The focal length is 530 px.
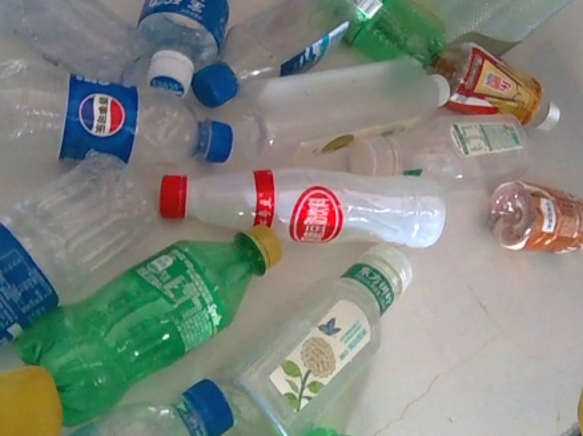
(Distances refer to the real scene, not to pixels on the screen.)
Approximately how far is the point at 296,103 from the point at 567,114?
377 mm

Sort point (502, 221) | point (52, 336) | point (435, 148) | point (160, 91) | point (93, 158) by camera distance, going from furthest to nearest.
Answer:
point (502, 221) > point (435, 148) > point (160, 91) > point (93, 158) > point (52, 336)

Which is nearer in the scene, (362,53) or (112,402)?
(112,402)

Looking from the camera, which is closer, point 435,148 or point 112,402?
point 112,402

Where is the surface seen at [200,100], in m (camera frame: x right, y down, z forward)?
(-0.067, -0.088, 0.388)

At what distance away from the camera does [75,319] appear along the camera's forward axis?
27.8cm

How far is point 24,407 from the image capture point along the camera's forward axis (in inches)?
3.45

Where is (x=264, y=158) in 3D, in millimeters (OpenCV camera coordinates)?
(-19, -43, 379)

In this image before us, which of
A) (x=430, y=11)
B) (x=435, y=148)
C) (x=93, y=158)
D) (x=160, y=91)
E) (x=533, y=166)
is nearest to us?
(x=93, y=158)

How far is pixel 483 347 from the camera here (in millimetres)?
424

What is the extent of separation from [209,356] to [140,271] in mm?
83

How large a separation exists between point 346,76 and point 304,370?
23.0 centimetres

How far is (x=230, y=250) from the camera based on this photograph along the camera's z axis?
0.333m

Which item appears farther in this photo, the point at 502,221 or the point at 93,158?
the point at 502,221

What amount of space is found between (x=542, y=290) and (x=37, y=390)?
0.468 m

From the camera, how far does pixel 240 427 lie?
0.309m

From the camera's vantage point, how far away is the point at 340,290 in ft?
1.108

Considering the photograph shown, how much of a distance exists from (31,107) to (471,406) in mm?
369

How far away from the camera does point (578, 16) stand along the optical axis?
68.5 cm

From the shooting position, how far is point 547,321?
0.459 m

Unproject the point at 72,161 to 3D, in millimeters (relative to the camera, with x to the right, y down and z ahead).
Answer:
(-148, -39, 358)

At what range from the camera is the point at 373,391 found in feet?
1.234

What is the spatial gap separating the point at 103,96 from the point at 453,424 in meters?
0.336
